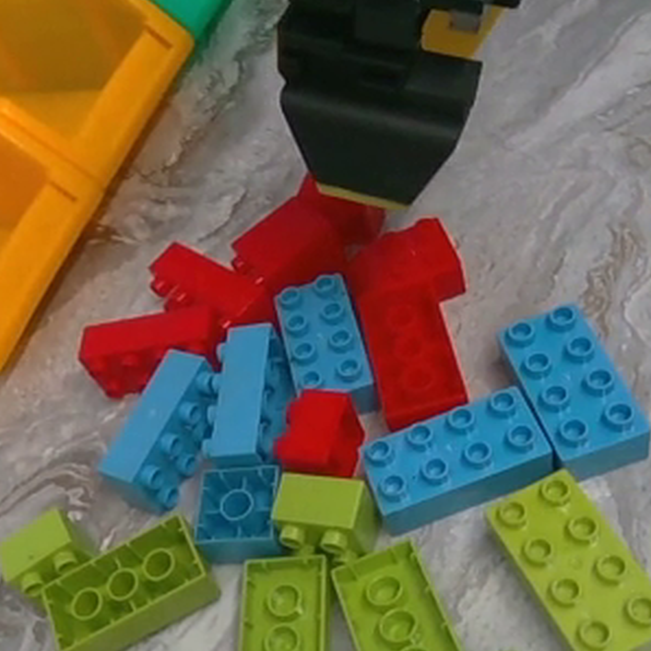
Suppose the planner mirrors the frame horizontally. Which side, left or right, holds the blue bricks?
left

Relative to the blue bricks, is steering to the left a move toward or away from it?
away from

